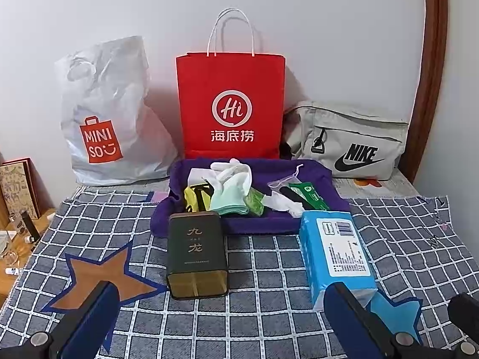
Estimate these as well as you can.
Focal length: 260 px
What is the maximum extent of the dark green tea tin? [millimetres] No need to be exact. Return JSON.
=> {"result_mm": 133}
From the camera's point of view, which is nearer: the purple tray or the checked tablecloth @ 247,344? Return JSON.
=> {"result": "checked tablecloth"}
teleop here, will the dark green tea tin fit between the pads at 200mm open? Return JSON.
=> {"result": true}
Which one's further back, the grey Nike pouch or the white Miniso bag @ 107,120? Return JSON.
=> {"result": "grey Nike pouch"}
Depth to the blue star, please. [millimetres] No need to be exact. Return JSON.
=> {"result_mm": 315}
